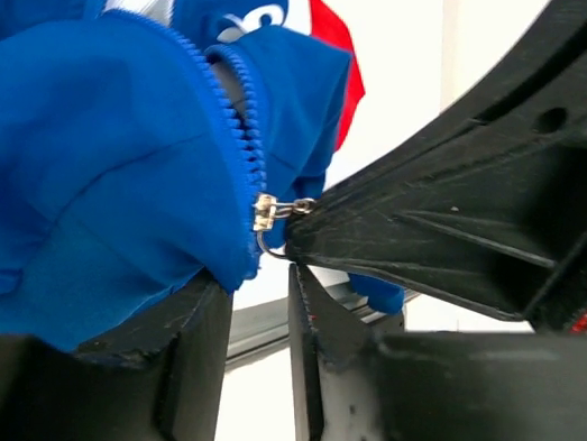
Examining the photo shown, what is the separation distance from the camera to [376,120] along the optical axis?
1.672ft

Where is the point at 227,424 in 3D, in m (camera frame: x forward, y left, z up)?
(0.349, 0.053, -0.163)

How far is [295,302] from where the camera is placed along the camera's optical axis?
0.351ft

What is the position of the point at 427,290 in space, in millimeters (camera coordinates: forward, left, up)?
(144, -43, -22)

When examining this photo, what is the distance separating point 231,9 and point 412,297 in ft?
1.44

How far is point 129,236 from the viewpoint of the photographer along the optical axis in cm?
14.7

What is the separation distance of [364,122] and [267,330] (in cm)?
24.9

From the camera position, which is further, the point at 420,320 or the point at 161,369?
the point at 420,320

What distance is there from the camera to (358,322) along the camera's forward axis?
0.306 feet

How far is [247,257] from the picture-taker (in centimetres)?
12.6

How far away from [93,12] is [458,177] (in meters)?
0.20

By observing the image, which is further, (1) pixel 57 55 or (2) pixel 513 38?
(2) pixel 513 38

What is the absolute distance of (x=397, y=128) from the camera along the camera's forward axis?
0.55m

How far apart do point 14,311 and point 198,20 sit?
0.635 feet

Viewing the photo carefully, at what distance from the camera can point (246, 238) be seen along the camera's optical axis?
0.13 m

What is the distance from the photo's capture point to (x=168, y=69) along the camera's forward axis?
129 mm

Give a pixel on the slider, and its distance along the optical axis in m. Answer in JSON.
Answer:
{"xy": [267, 214], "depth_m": 0.134}

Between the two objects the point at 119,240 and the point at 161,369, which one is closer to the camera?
the point at 161,369
